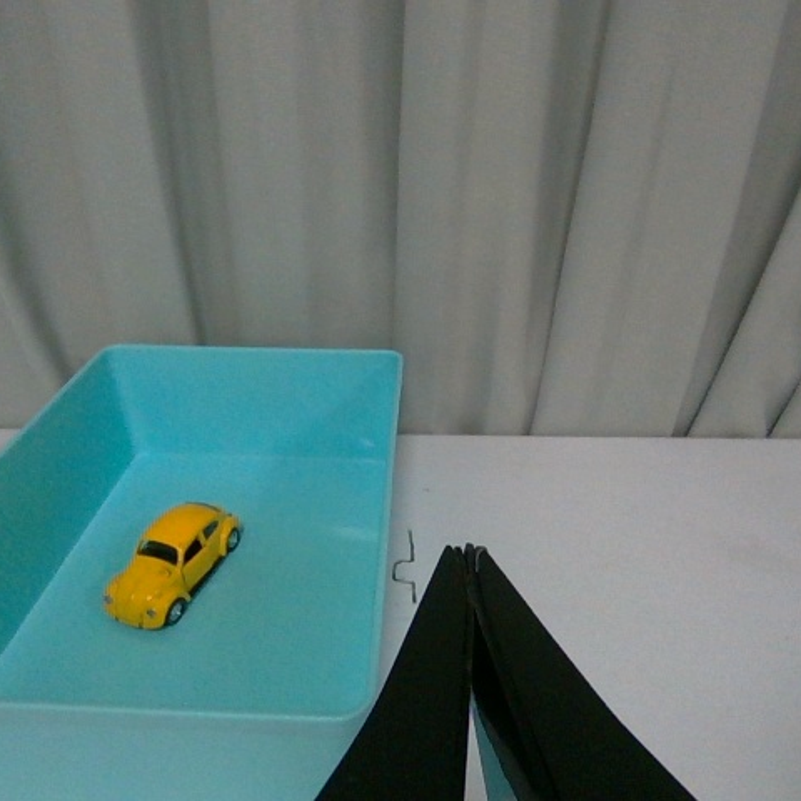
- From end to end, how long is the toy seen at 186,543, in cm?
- 9.1 centimetres
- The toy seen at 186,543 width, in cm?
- 4.7 centimetres
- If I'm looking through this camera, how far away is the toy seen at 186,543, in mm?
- 423 millimetres
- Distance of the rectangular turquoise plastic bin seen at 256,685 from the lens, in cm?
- 38.1 centimetres
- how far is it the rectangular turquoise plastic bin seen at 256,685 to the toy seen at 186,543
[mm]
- 100 millimetres
